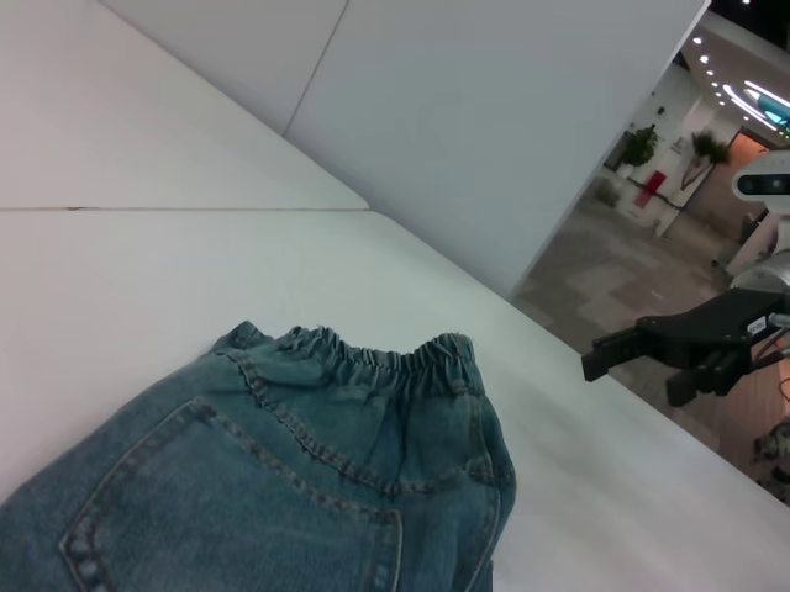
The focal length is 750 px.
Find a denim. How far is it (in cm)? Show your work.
Pixel: (298, 461)
Endpoints: (62, 457), (507, 457)
Size in pixels = 507 - 62 = 445 px
Actual size: about 21.2 cm
Distance = focal length * actual size / size in pixels = 750 * 21.2 / 445 = 35.7 cm
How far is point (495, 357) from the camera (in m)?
0.707
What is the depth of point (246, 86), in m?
1.048
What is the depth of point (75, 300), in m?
0.444
